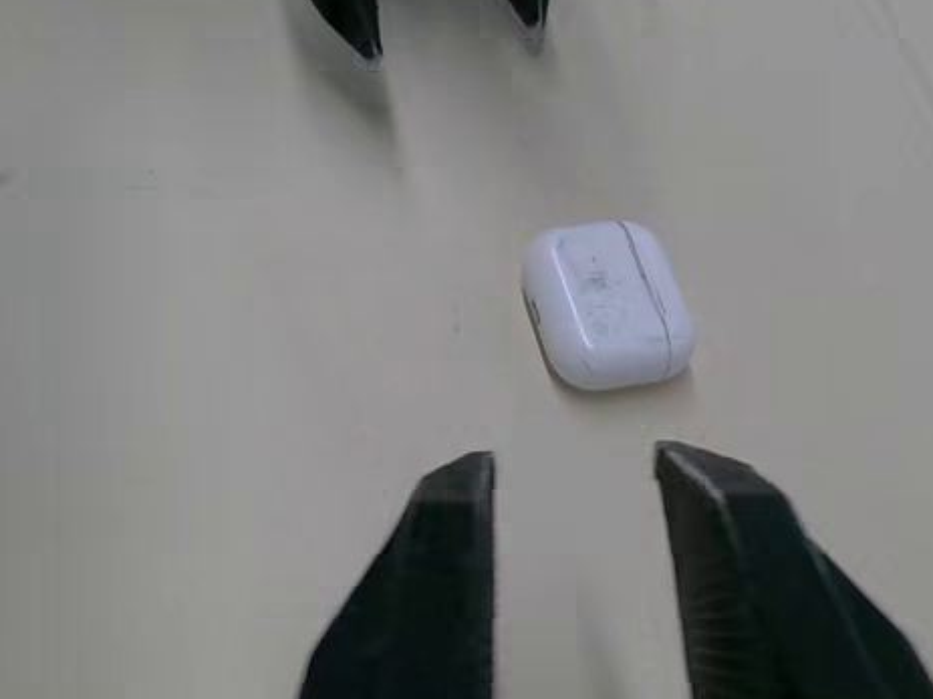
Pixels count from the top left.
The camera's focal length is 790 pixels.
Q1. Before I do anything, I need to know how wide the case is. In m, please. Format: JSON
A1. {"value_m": 0.042}

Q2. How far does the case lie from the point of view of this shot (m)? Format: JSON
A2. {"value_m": 0.212}

